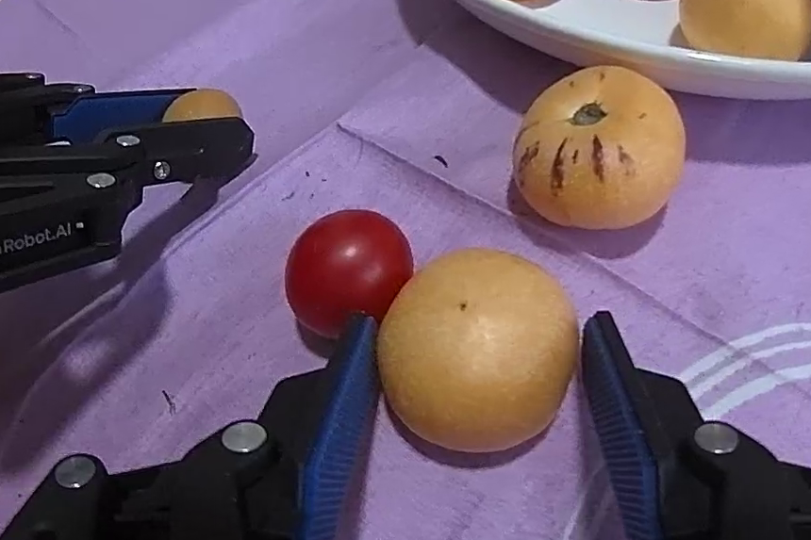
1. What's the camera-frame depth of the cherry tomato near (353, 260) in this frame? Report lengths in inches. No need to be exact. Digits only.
5
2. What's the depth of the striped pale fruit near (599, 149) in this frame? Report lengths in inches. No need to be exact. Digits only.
5
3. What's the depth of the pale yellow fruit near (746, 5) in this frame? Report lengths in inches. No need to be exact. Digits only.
6
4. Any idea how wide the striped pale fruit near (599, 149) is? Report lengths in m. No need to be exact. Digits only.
0.04
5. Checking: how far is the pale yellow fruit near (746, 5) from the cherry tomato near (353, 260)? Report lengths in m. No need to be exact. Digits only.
0.14
